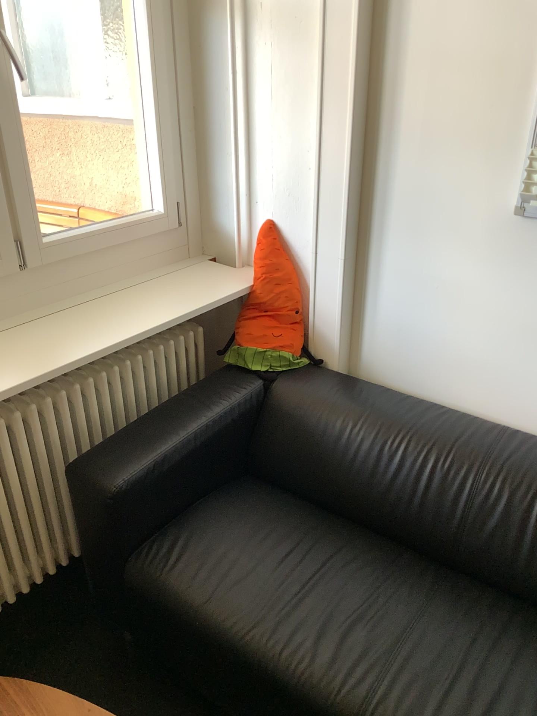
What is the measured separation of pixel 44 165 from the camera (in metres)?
2.81

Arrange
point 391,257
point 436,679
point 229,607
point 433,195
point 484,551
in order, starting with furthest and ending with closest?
point 391,257
point 433,195
point 484,551
point 229,607
point 436,679

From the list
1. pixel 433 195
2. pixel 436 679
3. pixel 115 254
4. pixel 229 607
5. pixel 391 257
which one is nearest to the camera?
pixel 436 679

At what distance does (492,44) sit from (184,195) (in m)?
1.16

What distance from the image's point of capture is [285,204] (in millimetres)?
1954

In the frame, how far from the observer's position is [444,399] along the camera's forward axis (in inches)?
72.8

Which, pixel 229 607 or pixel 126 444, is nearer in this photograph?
pixel 229 607

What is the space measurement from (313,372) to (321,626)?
87cm

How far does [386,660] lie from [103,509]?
838 mm

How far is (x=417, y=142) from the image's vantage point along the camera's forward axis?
63.7 inches

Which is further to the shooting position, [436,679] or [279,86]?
[279,86]

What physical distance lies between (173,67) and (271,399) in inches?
46.0

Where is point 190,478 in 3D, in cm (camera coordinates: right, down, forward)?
(-23, 38, 177)

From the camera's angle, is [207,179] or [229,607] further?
[207,179]

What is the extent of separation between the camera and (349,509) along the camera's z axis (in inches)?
68.3

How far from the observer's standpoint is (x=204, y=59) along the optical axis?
1953 mm

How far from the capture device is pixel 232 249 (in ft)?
6.94

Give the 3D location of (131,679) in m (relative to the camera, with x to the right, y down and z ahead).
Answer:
(-0.39, 0.94, 1.68)

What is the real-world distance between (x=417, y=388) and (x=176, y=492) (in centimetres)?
82

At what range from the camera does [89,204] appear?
266 centimetres

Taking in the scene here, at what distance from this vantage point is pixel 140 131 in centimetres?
202

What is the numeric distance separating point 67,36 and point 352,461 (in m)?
1.92

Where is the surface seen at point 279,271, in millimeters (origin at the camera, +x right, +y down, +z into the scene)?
(41, -261, 1959)
